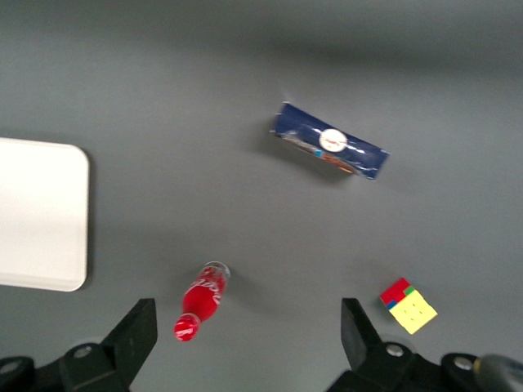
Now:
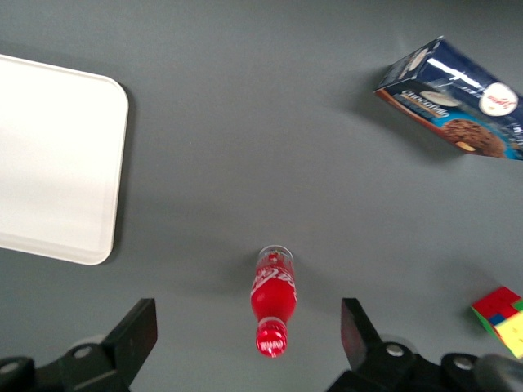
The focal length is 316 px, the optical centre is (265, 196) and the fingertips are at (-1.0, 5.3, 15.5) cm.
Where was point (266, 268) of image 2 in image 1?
[198, 279]
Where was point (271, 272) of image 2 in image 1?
[199, 281]
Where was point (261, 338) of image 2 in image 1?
[177, 328]
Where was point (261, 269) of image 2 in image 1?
[195, 280]
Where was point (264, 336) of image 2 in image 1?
[179, 326]
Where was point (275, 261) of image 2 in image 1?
[207, 273]
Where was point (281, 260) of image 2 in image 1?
[213, 272]
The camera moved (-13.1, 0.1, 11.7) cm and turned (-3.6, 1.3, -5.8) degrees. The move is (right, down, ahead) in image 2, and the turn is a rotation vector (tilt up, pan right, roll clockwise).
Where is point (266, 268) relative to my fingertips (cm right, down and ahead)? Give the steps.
Match in image 1: (198, 279)
Lens distortion: small
Without the rotation = (198, 279) rotated by (3.6, -1.3, 5.8) degrees = (184, 251)
Disparity in x = 184 − 266 = -82 px
Pixels from centre = 184 − 265 = -81 px
Depth = (focal length × move right − pixels from centre × move ahead) ÷ disparity = (316 × (-13.1) − (-81) × 11.7) ÷ (-82) = (-4139.6 − (-947.7)) ÷ (-82) = -3191.9 ÷ (-82) = 38.9 cm
Right of the camera = (x − centre x) × depth ÷ focal length = (266 − 265) × 38.9 ÷ 316 = 0.1 cm
Down from the camera = (y − centre y) × depth ÷ focal length = (268 − 196) × 38.9 ÷ 316 = 8.9 cm
Offset = (right, down, depth) − fingertips = (0.1, 8.9, 38.9) − (-1.0, 5.3, 15.5) = (1.1, 3.6, 23.4) cm
Would closing now pinch that exact spot? no
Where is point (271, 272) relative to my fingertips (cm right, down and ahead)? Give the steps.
Match in image 1: (199, 281)
Lens distortion: small
Without the rotation = (199, 281) rotated by (3.6, -1.3, 5.8) degrees = (185, 253)
Disparity in x = 185 − 271 = -86 px
Pixels from centre = 185 − 265 = -80 px
Depth = (focal length × move right − pixels from centre × move ahead) ÷ disparity = (316 × (-13.1) − (-80) × 11.7) ÷ (-86) = (-4139.6 − (-936)) ÷ (-86) = -3203.6 ÷ (-86) = 37.3 cm
Right of the camera = (x − centre x) × depth ÷ focal length = (271 − 265) × 37.3 ÷ 316 = 0.7 cm
Down from the camera = (y − centre y) × depth ÷ focal length = (272 − 196) × 37.3 ÷ 316 = 9.0 cm
Offset = (right, down, depth) − fingertips = (0.7, 9.0, 37.3) − (-1.0, 5.3, 15.5) = (1.7, 3.7, 21.8) cm
Would closing now pinch that exact spot? no
